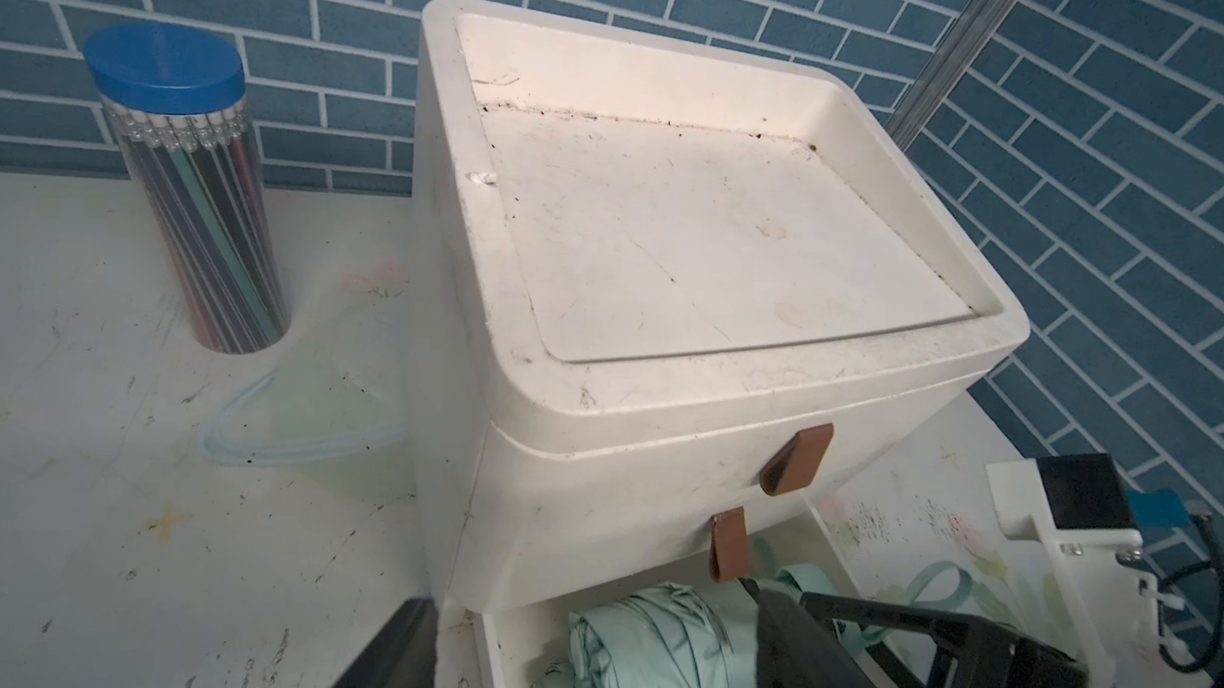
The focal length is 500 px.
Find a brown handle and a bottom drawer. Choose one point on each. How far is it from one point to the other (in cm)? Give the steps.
Brown handle: pixel (791, 469), depth ≈ 21.6 cm
Bottom drawer: pixel (522, 637), depth ≈ 31.7 cm
Difference in the image plane ≈ 18.2 cm
Depth difference = 31.7 - 21.6 = 10.1 cm
Total distance = sqrt(difference in the image plane^2 + depth difference^2) = sqrt(18.2^2 + 10.1^2) = 20.8 cm
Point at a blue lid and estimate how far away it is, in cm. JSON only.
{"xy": [164, 68], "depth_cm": 26.3}
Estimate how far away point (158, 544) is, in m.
0.30
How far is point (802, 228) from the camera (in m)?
0.26
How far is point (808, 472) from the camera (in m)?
0.22
